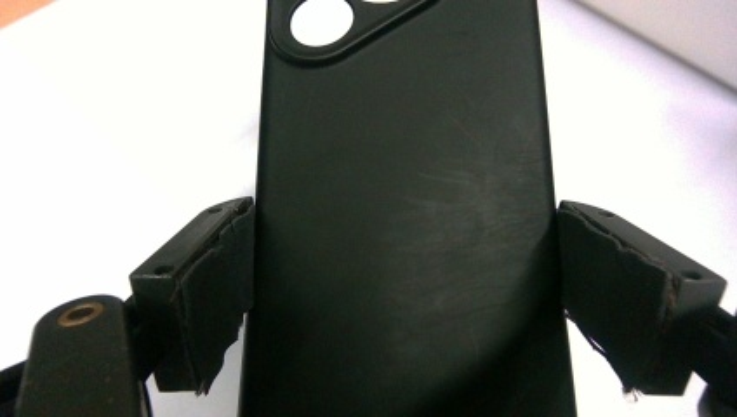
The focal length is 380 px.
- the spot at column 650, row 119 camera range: 7.9 inches
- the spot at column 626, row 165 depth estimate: 7.4 inches
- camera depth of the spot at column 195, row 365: 2.6 inches
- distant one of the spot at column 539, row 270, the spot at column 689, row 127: the spot at column 689, row 127
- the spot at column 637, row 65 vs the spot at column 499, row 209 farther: the spot at column 637, row 65
